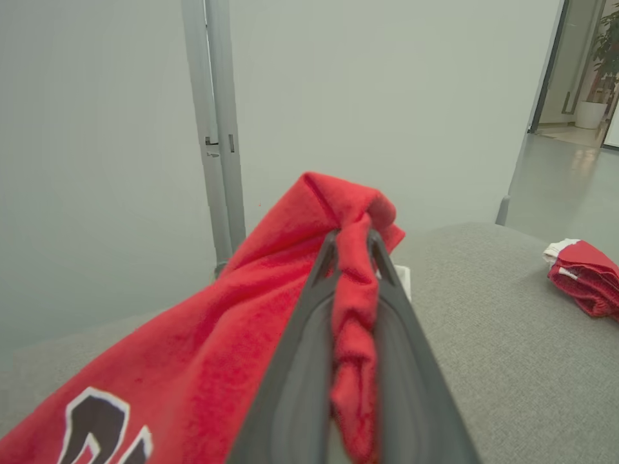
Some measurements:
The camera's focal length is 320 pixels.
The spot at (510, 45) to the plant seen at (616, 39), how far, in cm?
401.6 cm
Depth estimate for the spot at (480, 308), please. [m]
0.356 m
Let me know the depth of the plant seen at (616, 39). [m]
3.005 m
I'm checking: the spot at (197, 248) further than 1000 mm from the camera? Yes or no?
no
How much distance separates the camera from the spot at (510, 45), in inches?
31.2 in
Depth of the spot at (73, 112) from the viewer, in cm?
48.2 cm
